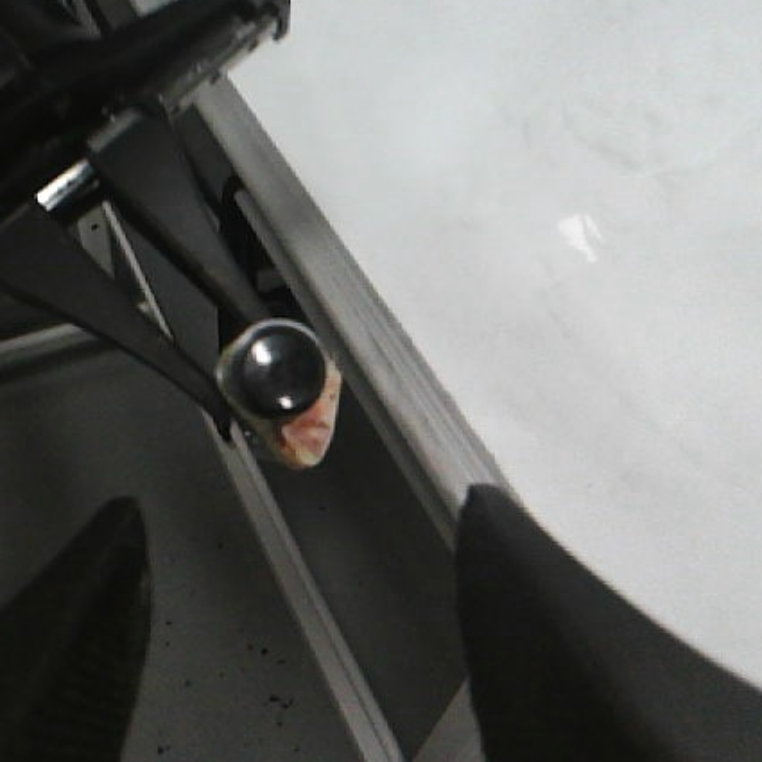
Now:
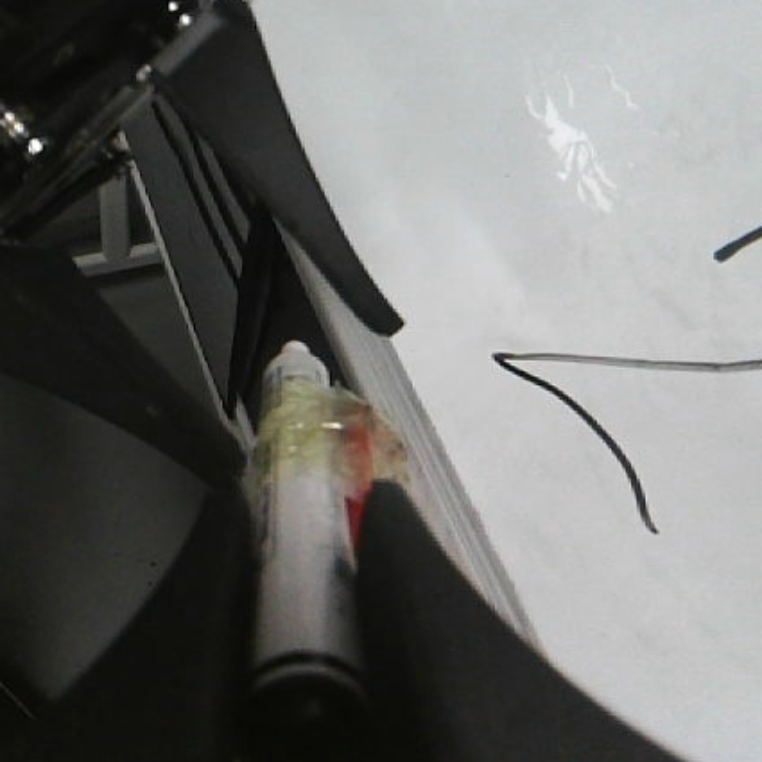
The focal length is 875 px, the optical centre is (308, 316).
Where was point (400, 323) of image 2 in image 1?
moved
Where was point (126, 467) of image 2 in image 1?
hidden
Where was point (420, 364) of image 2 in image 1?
[379, 267]
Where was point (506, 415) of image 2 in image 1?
[467, 294]
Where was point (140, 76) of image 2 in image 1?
moved
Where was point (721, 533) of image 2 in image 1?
[691, 355]
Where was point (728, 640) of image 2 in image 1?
[713, 461]
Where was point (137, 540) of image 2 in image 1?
hidden
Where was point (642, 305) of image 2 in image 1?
[585, 157]
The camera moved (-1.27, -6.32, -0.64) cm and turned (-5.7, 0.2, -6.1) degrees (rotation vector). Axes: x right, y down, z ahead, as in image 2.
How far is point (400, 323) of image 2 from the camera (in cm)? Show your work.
Same point in image 1: it moved, so can't triangulate
Depth by eye ≈ 19.2 cm
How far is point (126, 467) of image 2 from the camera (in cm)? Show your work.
Same point in image 1: hidden, so can't triangulate
Depth by eye ≈ 125.6 cm
